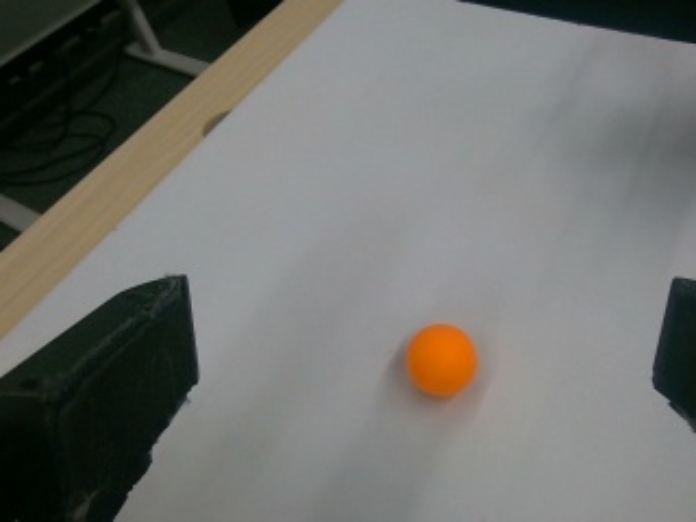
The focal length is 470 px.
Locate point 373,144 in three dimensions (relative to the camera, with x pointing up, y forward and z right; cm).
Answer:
(10.1, 41.1, 2.2)

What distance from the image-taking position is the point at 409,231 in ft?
1.153

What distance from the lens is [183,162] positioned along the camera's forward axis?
17.22 inches

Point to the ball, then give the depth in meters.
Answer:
(442, 359), 0.253 meters

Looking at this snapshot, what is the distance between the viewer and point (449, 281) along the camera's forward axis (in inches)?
12.68

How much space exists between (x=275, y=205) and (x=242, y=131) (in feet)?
0.340

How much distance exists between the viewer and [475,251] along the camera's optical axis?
33.2cm

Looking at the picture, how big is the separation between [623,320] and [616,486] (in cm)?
9.9

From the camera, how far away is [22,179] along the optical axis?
157.2 cm

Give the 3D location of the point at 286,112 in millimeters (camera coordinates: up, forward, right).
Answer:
(142, 455, -58)

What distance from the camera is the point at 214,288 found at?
354 millimetres

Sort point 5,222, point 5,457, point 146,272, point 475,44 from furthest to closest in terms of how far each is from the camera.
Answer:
1. point 5,222
2. point 475,44
3. point 146,272
4. point 5,457

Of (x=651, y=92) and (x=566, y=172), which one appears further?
(x=651, y=92)

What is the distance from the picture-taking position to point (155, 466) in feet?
0.944

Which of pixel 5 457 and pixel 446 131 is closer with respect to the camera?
pixel 5 457

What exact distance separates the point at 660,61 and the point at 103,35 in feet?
7.179

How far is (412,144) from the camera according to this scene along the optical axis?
40.3 centimetres

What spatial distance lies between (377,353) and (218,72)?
39.7 centimetres
